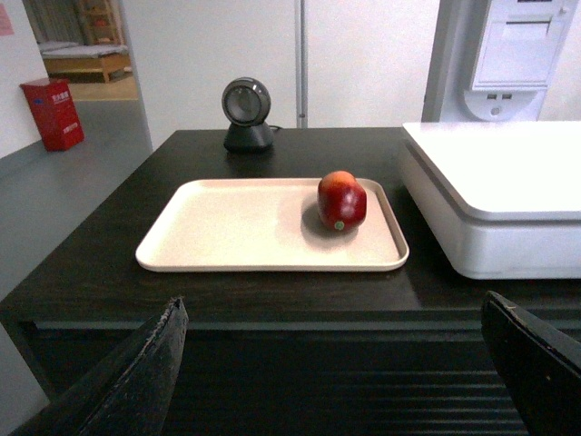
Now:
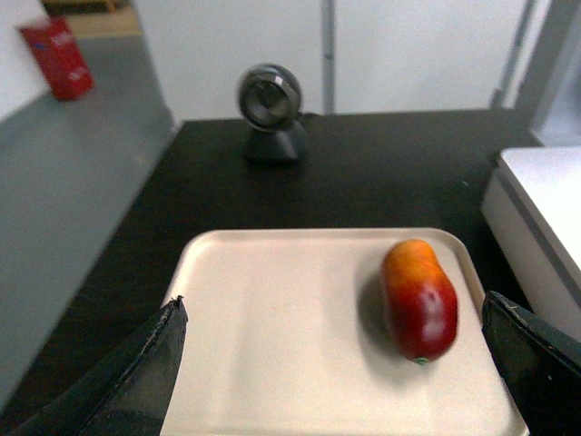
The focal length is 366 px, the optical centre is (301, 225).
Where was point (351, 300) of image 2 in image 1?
[298, 213]
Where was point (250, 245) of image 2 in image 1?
[225, 190]
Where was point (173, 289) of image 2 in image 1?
[166, 206]
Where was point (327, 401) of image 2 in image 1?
[275, 257]
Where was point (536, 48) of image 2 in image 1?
[430, 69]
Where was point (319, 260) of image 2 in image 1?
[277, 196]
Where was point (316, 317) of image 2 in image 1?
[272, 221]
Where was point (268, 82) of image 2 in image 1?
[244, 87]
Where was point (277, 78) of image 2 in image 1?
[252, 85]
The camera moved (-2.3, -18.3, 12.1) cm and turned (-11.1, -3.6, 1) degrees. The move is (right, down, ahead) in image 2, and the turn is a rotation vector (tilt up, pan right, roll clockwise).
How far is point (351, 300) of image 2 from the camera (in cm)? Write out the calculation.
Match in image 1: (298, 213)
Lens distortion: small
With the camera's turn undone = (298, 213) rotated by (11.1, 3.6, -1) degrees = (320, 140)
Parallax in y = 140 − 300 = -160 px
Pixels from centre = 140 − 225 = -85 px
Depth = (focal length × move down − pixels from centre × move ahead) ÷ parallax = (366 × (-18.3) − (-85) × 12.1) ÷ (-160) = (-6697.8 − (-1028.5)) ÷ (-160) = -5669.3 ÷ (-160) = 35.4 cm
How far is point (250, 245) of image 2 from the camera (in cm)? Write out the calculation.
Match in image 1: (225, 190)
Lens distortion: small
With the camera's turn undone = (225, 190) rotated by (11.1, 3.6, -1) degrees = (245, 118)
Parallax in y = 118 − 245 = -127 px
Pixels from centre = 118 − 225 = -107 px
Depth = (focal length × move down − pixels from centre × move ahead) ÷ parallax = (366 × (-18.3) − (-107) × 12.1) ÷ (-127) = (-6697.8 − (-1294.7)) ÷ (-127) = -5403.1 ÷ (-127) = 42.5 cm
